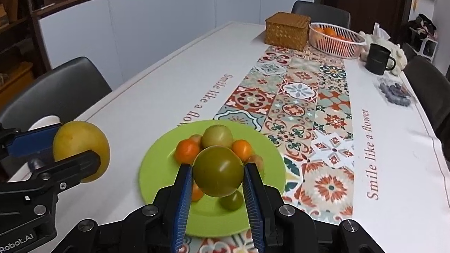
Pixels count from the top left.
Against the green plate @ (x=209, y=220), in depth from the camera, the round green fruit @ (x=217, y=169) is closer.
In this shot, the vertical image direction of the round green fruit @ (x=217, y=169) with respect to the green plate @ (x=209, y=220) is up.
